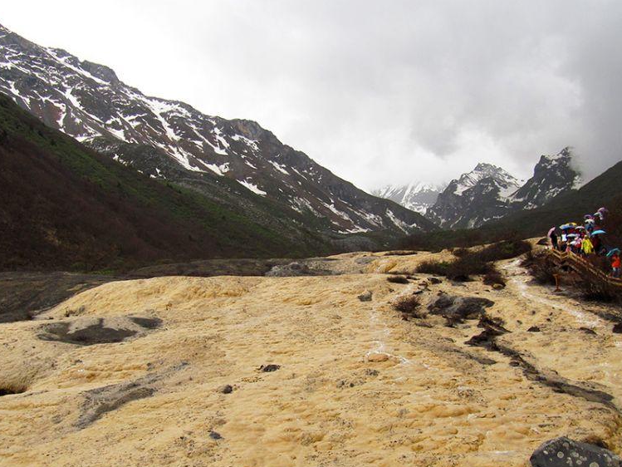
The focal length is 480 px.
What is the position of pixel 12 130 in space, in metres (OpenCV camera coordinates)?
(-43.15, -14.67, 68.90)

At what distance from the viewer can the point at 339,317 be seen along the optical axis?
58.7ft

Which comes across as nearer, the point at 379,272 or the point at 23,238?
the point at 379,272

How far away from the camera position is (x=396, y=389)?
34.7 ft

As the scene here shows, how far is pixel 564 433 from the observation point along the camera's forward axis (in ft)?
26.4

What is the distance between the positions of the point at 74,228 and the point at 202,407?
161 feet

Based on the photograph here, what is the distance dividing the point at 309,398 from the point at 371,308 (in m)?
8.80

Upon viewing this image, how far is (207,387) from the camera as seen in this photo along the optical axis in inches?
459

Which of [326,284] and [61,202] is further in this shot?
[61,202]

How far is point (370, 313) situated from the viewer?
1814cm

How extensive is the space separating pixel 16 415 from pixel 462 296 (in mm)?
16689

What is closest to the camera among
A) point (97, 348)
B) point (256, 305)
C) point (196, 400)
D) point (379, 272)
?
point (196, 400)

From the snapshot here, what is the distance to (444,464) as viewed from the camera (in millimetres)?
7580

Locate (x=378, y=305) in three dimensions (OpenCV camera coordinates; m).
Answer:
(2.71, 2.94, 19.38)

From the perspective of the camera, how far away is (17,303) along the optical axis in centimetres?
2369

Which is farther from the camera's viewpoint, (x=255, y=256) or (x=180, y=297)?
(x=255, y=256)

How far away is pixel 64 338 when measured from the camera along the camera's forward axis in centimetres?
1593

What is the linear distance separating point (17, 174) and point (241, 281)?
142ft

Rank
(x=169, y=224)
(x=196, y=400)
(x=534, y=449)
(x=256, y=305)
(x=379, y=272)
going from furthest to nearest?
(x=169, y=224) → (x=379, y=272) → (x=256, y=305) → (x=196, y=400) → (x=534, y=449)

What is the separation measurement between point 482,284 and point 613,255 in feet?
18.7

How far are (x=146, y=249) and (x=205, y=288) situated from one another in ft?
127

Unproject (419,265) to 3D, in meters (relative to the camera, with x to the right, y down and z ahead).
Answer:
(6.54, 1.98, 29.09)

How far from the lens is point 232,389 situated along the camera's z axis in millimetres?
11288
